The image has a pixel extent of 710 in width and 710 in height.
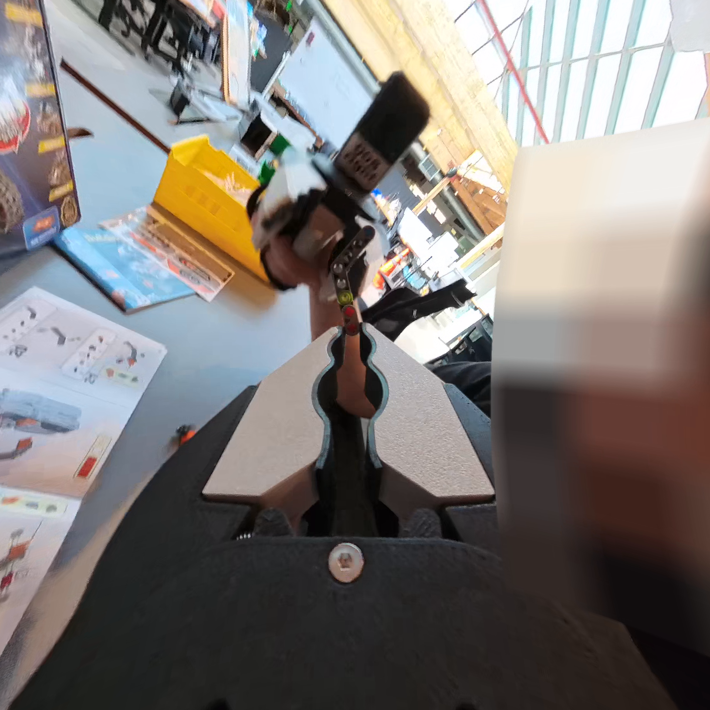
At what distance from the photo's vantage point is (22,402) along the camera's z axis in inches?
8.99

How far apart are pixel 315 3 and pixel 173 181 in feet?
23.407

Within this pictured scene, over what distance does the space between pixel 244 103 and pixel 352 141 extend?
4.465 ft

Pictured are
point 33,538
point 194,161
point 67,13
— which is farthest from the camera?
point 67,13

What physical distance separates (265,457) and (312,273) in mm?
230

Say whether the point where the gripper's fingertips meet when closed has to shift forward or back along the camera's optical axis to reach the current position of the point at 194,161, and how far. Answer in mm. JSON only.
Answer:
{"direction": "forward", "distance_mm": 487}

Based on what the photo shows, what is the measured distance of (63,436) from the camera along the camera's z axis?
232 millimetres

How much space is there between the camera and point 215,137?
1015 millimetres

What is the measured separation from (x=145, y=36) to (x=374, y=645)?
5.302 meters

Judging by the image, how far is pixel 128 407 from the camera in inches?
11.17

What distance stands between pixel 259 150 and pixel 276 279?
4.043ft

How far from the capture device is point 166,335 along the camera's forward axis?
0.371 m

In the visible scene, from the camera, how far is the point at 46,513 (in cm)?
19.5

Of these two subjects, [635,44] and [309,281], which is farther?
[635,44]

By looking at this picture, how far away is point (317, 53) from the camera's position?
9.635ft

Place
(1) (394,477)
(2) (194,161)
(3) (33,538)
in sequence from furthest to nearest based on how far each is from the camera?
(2) (194,161) → (3) (33,538) → (1) (394,477)

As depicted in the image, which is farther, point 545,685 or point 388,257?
point 388,257

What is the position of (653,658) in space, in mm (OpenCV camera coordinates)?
(206, 209, 205)

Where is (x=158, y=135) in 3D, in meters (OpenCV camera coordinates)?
(-0.469, -0.524, 0.710)

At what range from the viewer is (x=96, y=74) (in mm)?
674

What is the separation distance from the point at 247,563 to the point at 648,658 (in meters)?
0.324

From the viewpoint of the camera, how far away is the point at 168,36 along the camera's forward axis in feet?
12.351

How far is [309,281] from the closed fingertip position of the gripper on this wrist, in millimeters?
150

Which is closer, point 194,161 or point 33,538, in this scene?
point 33,538

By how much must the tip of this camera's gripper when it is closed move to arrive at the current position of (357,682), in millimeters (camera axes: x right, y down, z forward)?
(1, 57, -114)

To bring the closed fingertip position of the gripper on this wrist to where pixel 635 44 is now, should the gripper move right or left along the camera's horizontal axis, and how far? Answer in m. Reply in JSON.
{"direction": "right", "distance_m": 4.344}

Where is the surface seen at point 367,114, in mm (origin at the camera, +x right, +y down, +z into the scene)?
(10, -186, 230)
